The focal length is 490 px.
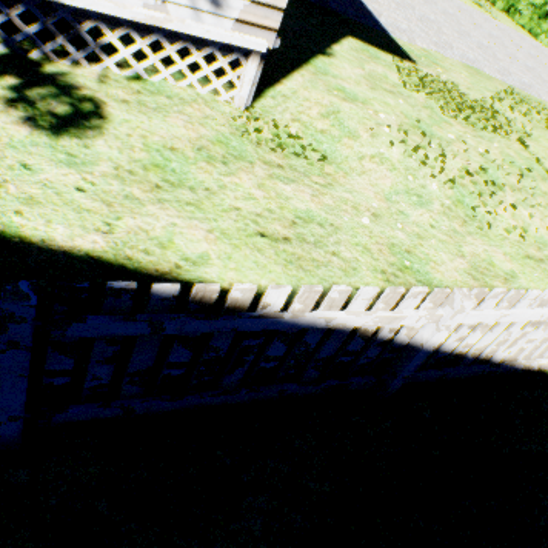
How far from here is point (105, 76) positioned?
558cm

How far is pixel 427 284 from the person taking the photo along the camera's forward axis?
5166 millimetres

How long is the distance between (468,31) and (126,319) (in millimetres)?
17062

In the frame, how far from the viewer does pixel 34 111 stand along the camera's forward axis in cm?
484

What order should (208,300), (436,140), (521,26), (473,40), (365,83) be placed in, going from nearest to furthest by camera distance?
1. (208,300)
2. (436,140)
3. (365,83)
4. (473,40)
5. (521,26)

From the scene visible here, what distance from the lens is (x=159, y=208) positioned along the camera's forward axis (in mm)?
4623

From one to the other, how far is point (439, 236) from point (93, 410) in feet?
14.6

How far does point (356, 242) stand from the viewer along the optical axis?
17.1 ft

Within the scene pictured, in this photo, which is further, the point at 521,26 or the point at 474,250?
the point at 521,26

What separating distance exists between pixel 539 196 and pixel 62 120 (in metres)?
6.70

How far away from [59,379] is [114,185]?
7.53 ft

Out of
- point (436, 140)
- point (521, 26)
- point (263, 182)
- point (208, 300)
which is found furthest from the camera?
point (521, 26)

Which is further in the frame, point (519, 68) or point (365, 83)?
point (519, 68)

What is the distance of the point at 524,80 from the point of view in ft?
44.3

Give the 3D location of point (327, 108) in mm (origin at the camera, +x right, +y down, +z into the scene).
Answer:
(744, -2314, 6597)

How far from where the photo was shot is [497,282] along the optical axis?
225 inches

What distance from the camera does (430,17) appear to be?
13.9 meters

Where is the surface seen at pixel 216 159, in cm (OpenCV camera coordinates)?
(-59, -124, 528)

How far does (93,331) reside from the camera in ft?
8.13

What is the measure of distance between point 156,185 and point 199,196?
15.8 inches

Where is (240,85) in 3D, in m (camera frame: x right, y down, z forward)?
(-0.40, -2.39, 6.10)

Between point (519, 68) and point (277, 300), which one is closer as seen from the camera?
point (277, 300)

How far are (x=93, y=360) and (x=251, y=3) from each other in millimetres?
4278
